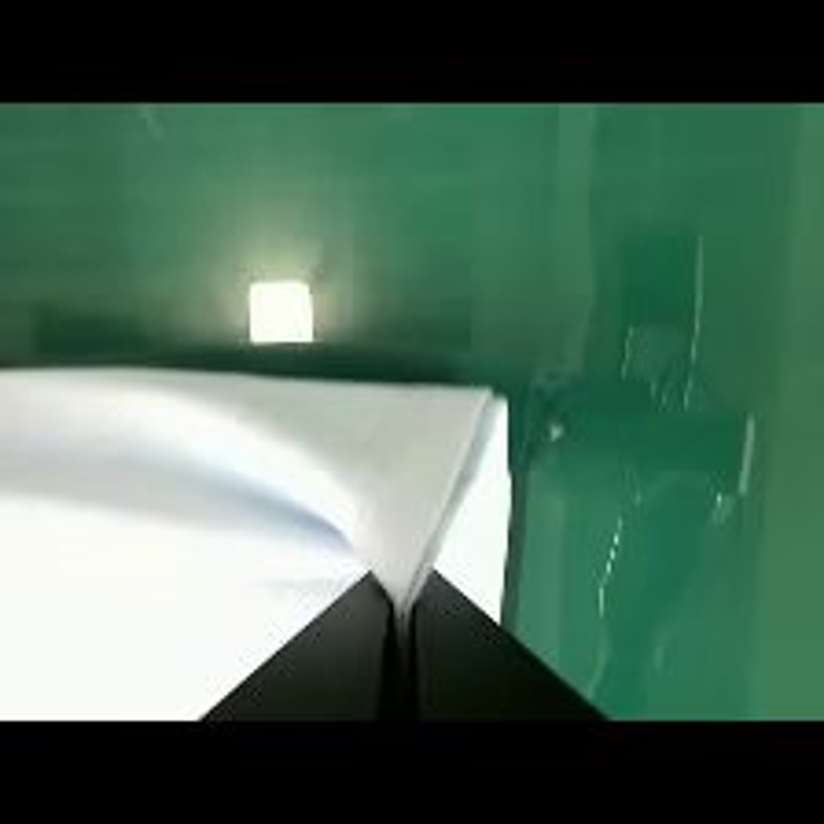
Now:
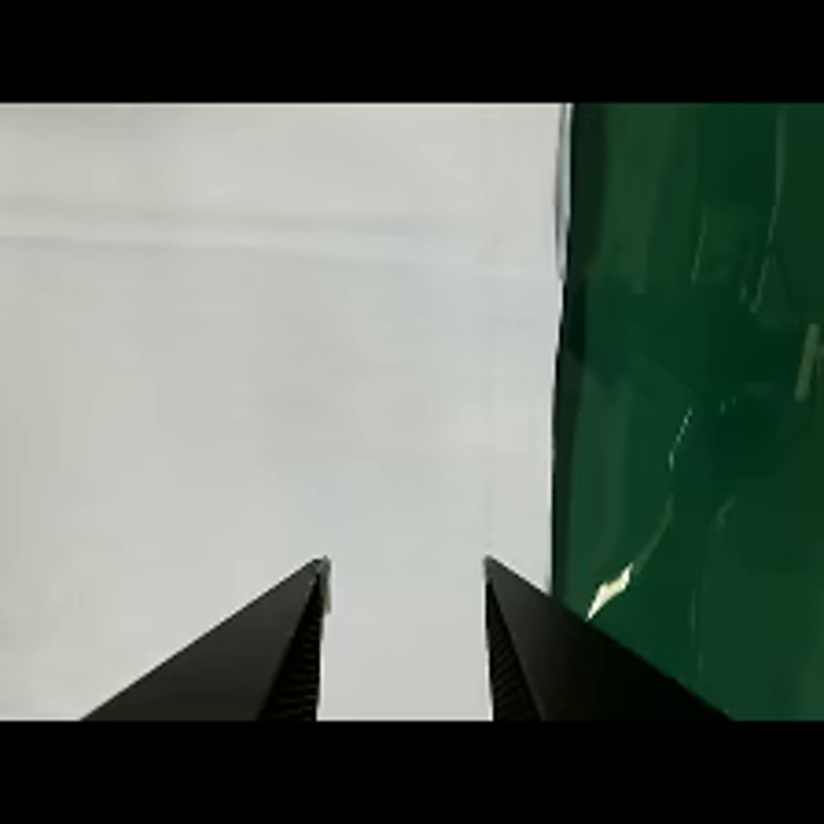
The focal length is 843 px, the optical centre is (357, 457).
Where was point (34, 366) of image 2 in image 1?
out of view
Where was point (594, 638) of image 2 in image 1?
on the gripper
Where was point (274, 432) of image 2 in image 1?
out of view
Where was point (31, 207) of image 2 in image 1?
out of view
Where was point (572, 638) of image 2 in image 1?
on the gripper
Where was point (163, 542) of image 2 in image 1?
out of view
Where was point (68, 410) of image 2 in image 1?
out of view
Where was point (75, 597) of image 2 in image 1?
out of view
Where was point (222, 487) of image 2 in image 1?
out of view
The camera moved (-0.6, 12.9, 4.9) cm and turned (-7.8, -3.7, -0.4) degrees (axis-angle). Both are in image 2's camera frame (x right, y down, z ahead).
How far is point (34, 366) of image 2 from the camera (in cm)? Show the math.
Same point in image 1: out of view, so can't triangulate
Depth by eye ≈ 34.0 cm
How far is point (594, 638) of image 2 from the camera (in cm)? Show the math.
Same point in image 1: it moves with the camera, so can't triangulate
Depth by eye ≈ 12.9 cm
